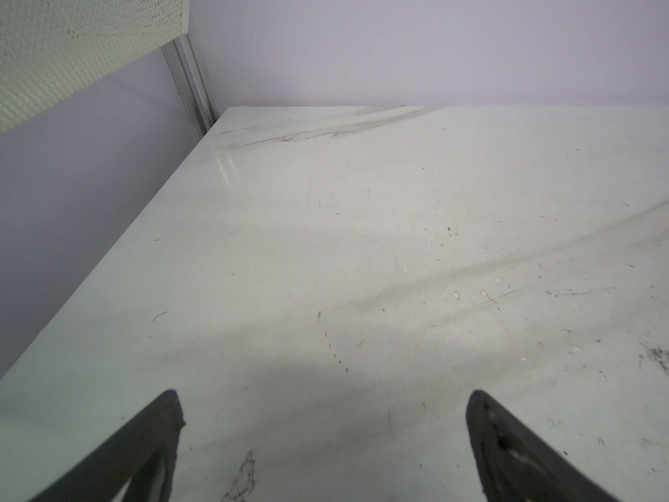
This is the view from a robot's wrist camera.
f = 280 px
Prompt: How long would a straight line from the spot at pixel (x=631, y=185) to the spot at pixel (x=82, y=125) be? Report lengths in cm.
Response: Around 51.1 centimeters.

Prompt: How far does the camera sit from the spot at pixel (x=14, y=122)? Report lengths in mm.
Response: Around 116 millimeters.

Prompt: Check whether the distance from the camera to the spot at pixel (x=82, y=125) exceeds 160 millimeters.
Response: Yes.

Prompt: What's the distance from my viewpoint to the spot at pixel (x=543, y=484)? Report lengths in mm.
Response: Around 65 millimeters.

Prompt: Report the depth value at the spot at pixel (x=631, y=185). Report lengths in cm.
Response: Around 25.9 centimeters.

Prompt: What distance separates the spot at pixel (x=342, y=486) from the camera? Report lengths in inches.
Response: Around 5.5 inches.

